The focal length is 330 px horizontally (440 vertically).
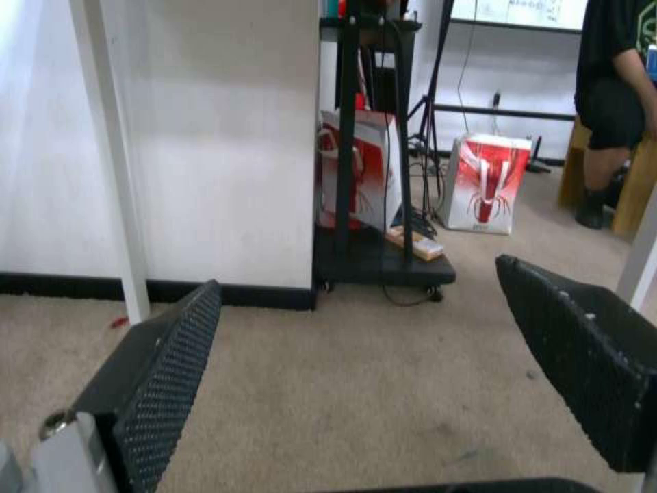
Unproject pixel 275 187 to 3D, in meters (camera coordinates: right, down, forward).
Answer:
(-0.137, -0.120, 0.819)

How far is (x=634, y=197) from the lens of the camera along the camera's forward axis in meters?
1.596

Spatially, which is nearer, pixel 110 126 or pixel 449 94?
pixel 110 126

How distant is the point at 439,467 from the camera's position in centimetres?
57.1

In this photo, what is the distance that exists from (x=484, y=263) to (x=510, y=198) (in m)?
0.336

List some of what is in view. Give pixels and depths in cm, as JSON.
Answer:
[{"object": "black cart", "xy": [374, 205], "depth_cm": 106.4}]

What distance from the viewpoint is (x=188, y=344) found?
0.090 metres

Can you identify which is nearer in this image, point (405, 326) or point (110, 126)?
point (110, 126)

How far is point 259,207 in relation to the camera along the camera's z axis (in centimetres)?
83.3

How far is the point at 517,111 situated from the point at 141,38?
2669mm

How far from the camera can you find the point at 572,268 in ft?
4.163

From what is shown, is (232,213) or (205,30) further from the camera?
(232,213)

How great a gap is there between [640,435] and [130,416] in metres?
0.102

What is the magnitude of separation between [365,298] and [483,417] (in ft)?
1.320

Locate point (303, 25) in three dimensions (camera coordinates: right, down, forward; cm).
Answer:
(-6.0, -36.8, 71.2)

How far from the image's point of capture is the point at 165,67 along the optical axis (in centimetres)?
72.6

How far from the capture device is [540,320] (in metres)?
0.095

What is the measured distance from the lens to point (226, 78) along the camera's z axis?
737 millimetres
